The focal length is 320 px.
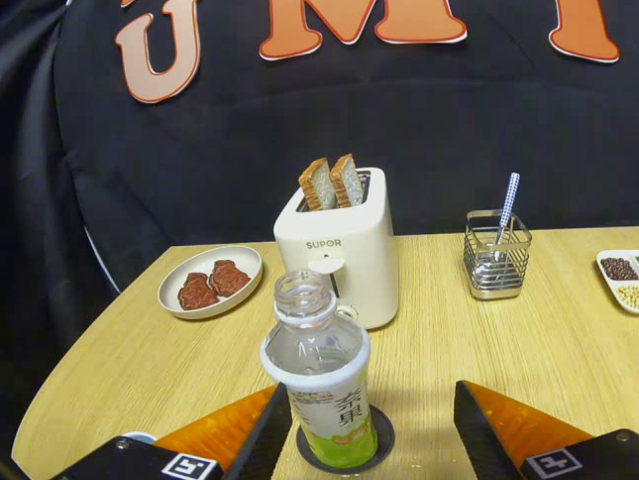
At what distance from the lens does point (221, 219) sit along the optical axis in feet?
2.443

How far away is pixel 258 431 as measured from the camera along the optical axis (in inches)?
3.86

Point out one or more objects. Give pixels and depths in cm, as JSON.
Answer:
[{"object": "coaster", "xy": [383, 449], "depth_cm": 21.7}, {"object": "tabletop", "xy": [573, 351], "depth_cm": 26.3}, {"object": "bottle", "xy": [321, 383], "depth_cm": 13.7}]

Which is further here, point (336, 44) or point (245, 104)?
point (245, 104)

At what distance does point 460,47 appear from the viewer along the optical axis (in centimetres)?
40.0

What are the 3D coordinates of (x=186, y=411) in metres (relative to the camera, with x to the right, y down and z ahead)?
(-0.158, 0.211, 0.293)

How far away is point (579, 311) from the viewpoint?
313mm

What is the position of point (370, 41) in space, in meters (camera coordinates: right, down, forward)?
(0.065, -0.379, 0.439)

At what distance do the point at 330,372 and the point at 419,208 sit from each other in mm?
500

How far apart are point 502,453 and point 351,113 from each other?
561mm

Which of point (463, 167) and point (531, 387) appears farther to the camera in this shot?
point (463, 167)

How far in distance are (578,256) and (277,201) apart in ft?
1.914

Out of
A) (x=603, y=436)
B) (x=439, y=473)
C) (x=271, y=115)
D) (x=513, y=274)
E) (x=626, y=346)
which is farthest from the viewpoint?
(x=271, y=115)

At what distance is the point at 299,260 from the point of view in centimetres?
35.4

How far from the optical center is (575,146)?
42.2cm

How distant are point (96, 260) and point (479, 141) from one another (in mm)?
1186

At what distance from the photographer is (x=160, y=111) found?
63.5 centimetres

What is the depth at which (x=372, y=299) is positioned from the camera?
0.366 meters
